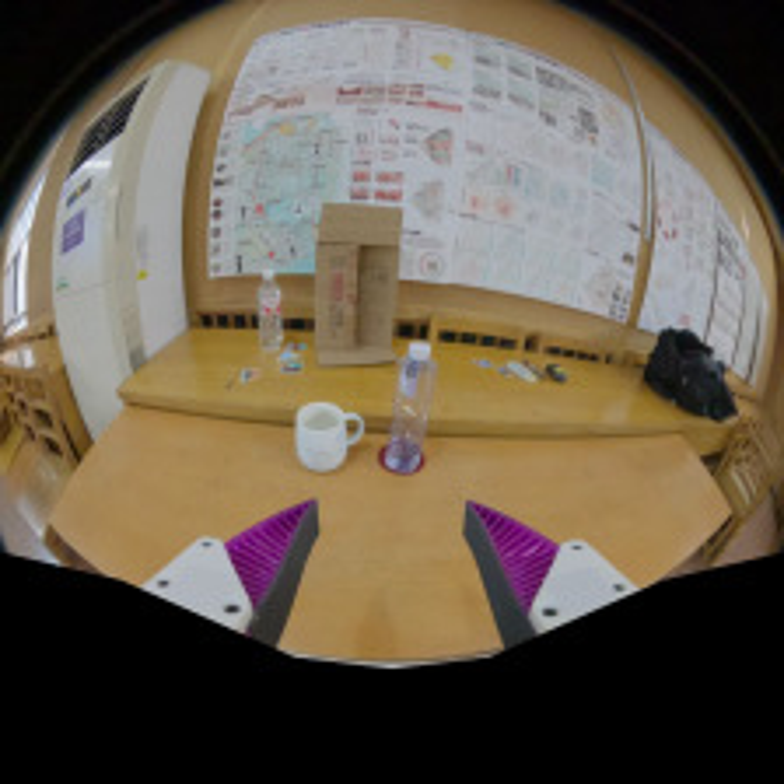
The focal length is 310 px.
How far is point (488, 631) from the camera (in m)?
0.29
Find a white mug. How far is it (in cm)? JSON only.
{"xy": [313, 435], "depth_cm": 47.1}
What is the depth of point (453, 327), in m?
1.02
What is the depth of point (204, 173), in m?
0.69
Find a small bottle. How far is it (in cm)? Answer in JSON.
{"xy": [418, 372], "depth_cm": 44.9}
